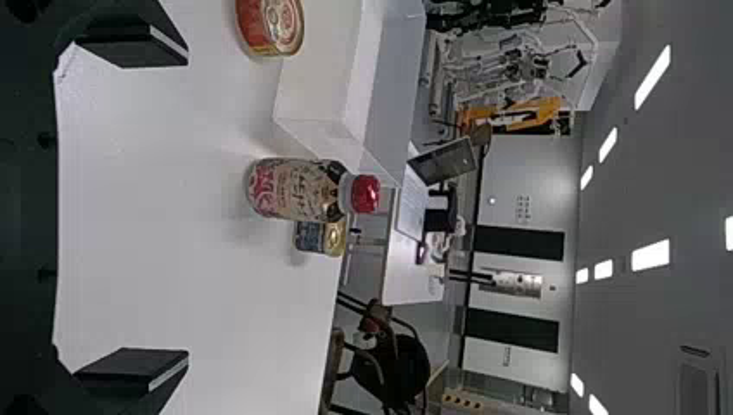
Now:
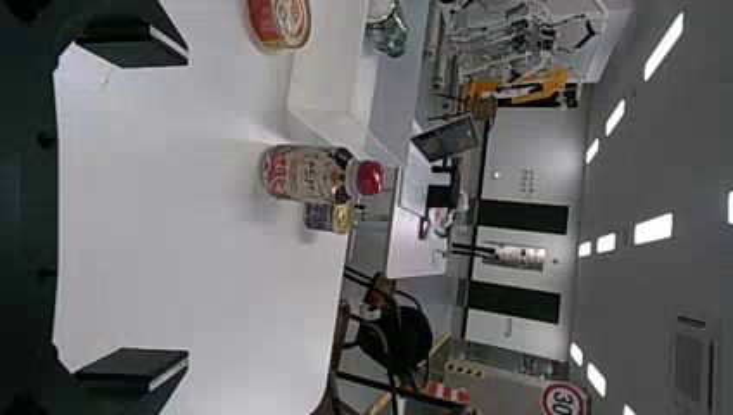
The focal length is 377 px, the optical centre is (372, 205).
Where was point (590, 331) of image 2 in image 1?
[590, 359]
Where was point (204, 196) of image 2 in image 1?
[181, 211]
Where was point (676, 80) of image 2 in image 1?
[666, 109]
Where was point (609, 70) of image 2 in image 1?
[600, 98]
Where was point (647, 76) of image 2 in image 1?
[638, 105]
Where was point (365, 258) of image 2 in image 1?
[359, 285]
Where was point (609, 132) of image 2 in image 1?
[602, 159]
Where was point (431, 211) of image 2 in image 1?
[428, 236]
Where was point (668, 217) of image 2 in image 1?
[665, 243]
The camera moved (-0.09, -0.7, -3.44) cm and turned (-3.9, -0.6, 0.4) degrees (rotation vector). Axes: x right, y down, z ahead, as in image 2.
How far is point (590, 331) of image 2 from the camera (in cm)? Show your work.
In image 1: (590, 359)
Lens distortion: small
Corrected for the turn = (590, 359) rotated by (3.9, 0.6, -0.4) degrees = (591, 329)
Disparity in y = 329 − 331 = -2 px, too small to triangulate
Depth ≈ 647.2 cm
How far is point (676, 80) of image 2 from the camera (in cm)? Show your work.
In image 1: (666, 109)
Lens distortion: small
Corrected for the turn = (666, 109) rotated by (3.9, 0.6, -0.4) degrees = (678, 78)
Disparity in x = 678 − 676 = 2 px, too small to triangulate
Depth ≈ 431.6 cm
